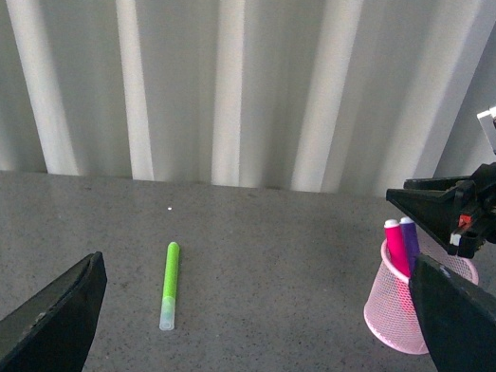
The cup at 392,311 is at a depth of 15 in.
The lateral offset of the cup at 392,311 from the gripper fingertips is 7 in to the right.
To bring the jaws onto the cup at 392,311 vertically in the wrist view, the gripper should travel 9 in down.
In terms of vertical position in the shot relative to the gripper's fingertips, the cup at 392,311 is further down.
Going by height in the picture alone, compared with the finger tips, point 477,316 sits lower.
